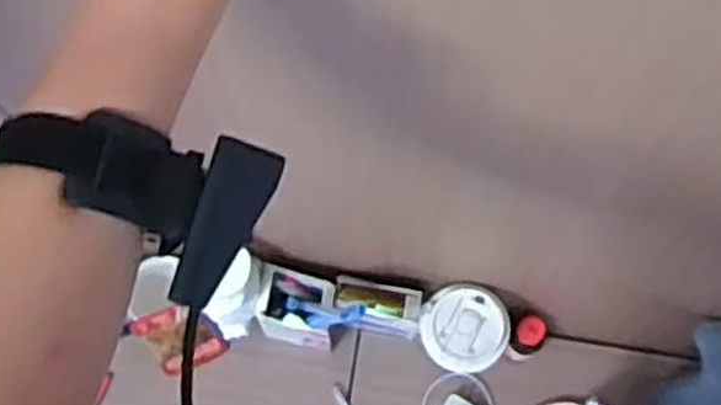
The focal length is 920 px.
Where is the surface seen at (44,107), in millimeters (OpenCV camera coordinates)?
(-113, -34, 331)

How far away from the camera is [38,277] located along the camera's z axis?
0.32 meters

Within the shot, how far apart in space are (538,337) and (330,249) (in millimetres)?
253

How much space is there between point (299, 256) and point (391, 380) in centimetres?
23.8

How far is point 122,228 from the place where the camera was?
0.34 m

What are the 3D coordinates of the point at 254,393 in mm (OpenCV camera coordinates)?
(-125, 223, 1075)

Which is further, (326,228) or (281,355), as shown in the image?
(281,355)

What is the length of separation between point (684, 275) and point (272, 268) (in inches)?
16.13

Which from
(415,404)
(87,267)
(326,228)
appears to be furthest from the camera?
(415,404)

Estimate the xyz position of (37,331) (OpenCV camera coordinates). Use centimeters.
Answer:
(-11.1, 4.5, 31.6)

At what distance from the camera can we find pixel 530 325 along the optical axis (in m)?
1.01

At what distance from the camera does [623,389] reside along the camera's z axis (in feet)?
3.61

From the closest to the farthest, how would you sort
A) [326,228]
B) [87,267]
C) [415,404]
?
[87,267] < [326,228] < [415,404]

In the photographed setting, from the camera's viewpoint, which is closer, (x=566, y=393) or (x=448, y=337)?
(x=448, y=337)

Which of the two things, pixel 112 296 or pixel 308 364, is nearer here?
pixel 112 296

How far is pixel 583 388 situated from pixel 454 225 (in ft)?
1.17

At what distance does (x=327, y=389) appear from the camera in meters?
1.09

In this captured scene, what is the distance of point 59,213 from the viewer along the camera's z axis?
32.5 centimetres

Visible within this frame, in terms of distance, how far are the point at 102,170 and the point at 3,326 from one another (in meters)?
0.06

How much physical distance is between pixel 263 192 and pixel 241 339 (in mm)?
717

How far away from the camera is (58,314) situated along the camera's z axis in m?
0.32

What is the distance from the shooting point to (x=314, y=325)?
3.137 feet

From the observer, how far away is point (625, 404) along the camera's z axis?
3.563 ft
